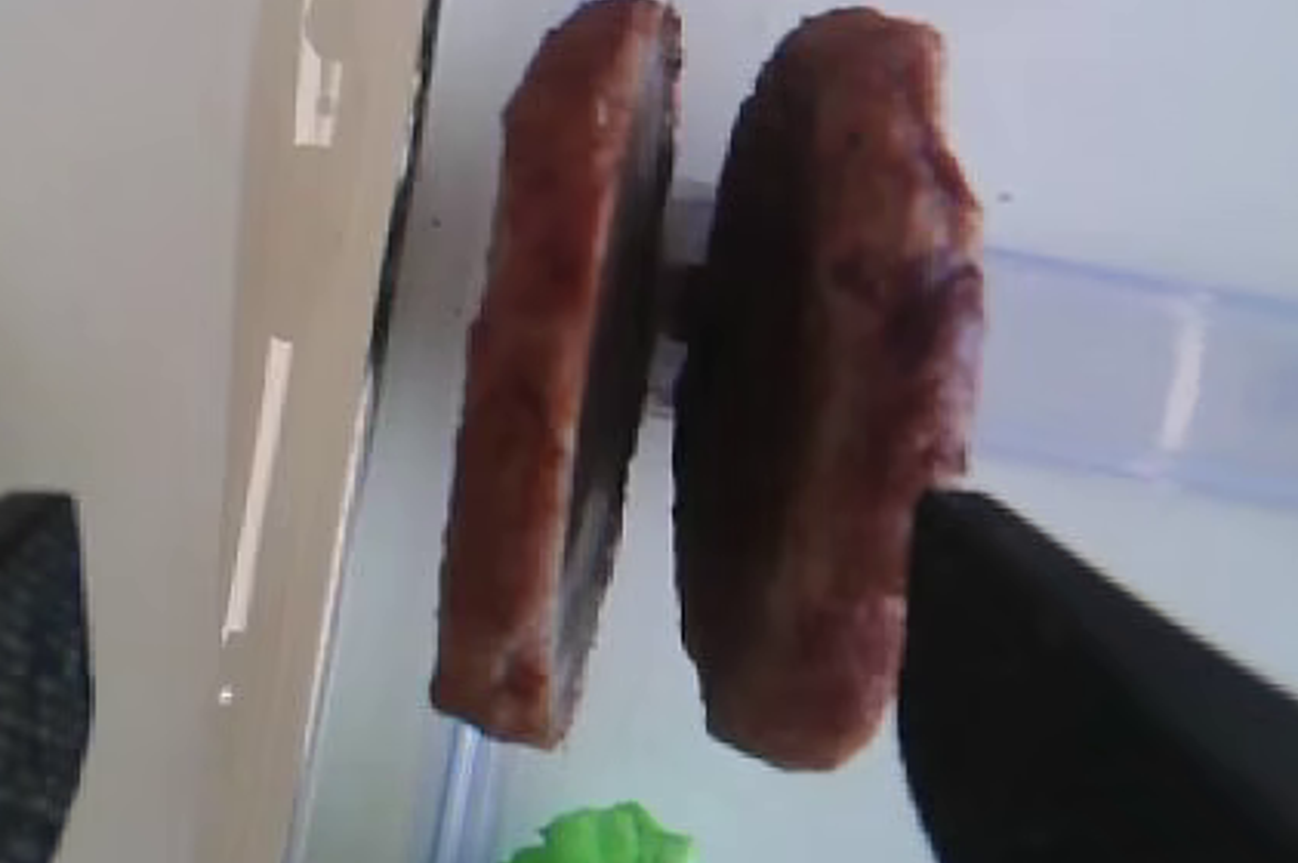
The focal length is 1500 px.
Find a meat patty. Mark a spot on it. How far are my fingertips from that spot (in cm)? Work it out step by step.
Where the fingertips would meet: pixel (493, 589), depth ≈ 12.2 cm
Meat patty: pixel (837, 322), depth ≈ 14.6 cm
Forward = object depth - fingertip depth = 14.6 - 12.2 = 2.4 cm
Right of the fingertips ≈ 3.3 cm
Down from the fingertips ≈ -2.1 cm
Total distance = √(forward² + right² + down²) = √(2.4² + 3.3² + (-2.1)²) = 4.6 cm
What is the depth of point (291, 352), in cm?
23.6
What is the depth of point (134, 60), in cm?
22.9
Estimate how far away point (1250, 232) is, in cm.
23.7
